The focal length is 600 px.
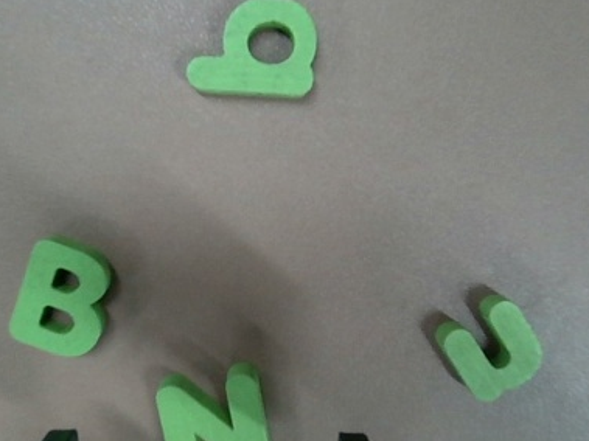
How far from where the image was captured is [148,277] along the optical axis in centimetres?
16.9

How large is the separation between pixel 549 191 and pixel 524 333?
4.0cm

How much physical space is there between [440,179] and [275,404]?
0.081 meters

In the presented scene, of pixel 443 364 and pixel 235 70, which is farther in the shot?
pixel 443 364

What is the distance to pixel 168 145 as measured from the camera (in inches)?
6.47

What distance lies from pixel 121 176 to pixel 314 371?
79 mm

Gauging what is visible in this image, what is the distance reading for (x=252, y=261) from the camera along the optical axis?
0.561 feet

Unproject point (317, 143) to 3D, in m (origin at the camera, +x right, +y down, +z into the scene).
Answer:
(0.006, -0.021, 0.167)

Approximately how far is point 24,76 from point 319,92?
3.14 inches

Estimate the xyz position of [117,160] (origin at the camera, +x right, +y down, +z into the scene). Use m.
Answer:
(-0.049, -0.016, 0.164)

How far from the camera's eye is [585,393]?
0.603ft

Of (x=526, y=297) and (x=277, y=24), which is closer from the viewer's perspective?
(x=277, y=24)

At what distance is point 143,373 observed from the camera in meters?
0.174

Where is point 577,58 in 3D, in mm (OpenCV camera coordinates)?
(75, -43, 169)

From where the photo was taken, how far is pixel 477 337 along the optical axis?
0.179 meters

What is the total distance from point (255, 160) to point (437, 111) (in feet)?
0.167

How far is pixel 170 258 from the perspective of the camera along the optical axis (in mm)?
169

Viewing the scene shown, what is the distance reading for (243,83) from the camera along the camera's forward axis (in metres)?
0.157

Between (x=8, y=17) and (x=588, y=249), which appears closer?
(x=8, y=17)

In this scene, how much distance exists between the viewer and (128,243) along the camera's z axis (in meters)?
0.168

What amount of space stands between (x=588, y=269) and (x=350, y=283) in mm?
68
